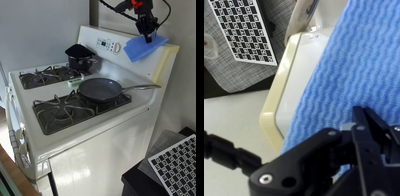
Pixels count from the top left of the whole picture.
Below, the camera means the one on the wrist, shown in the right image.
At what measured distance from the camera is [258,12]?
1.771 feet

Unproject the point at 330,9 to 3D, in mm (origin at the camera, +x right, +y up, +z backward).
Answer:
(55, 168, -377)

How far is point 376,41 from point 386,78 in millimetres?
30

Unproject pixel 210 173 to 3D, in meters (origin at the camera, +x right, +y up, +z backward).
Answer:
(-0.225, -0.190, -0.533)

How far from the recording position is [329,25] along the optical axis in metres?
0.39

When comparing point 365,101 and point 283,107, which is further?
point 283,107

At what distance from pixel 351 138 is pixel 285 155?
0.04 meters

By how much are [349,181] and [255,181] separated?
0.04 meters

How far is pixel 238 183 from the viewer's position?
48.2cm

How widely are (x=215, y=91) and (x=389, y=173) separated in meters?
0.88

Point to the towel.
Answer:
[397,59]

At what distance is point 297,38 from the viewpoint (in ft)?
0.92

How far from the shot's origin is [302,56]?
25.1cm

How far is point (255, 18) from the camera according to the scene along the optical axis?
557mm

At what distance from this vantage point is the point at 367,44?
0.481 feet

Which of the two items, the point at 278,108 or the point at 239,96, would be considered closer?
the point at 278,108

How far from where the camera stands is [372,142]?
101mm

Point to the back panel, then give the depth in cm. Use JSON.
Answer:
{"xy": [299, 68], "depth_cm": 23.7}

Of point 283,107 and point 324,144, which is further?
point 283,107
